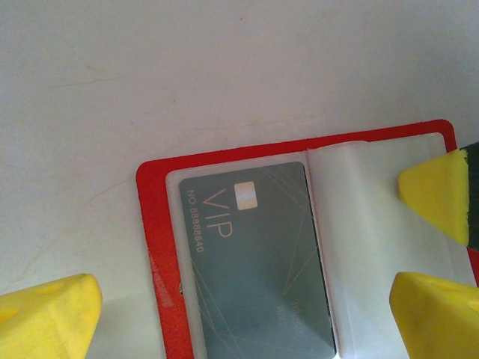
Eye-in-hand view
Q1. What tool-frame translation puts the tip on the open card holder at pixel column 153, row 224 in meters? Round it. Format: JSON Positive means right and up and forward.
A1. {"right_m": -0.04, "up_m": 0.00, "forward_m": 0.03}

